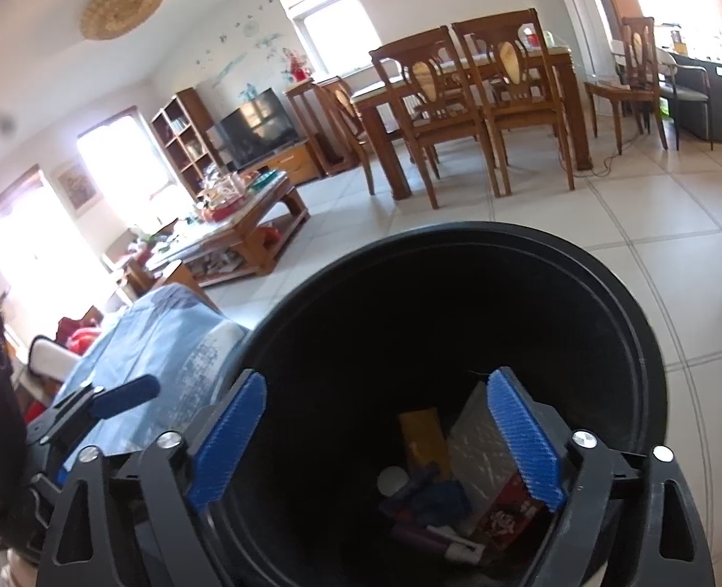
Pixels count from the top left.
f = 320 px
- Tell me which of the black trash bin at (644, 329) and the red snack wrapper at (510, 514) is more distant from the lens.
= red snack wrapper
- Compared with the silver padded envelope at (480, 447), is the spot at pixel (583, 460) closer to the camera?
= Yes.
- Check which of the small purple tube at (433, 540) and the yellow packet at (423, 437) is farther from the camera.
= yellow packet
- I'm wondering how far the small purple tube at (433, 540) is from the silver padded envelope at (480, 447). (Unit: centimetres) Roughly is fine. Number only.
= 12
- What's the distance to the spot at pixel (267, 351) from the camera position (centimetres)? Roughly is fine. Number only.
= 25
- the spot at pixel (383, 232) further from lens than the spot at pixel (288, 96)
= No.
